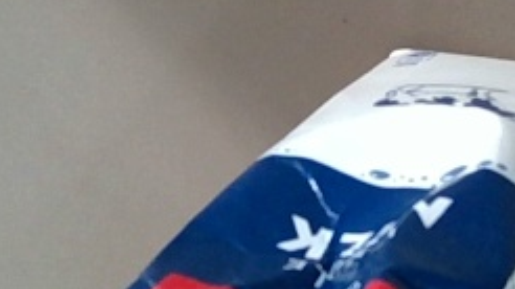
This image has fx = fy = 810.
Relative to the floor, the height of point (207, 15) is 0 centimetres.
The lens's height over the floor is 24 centimetres.
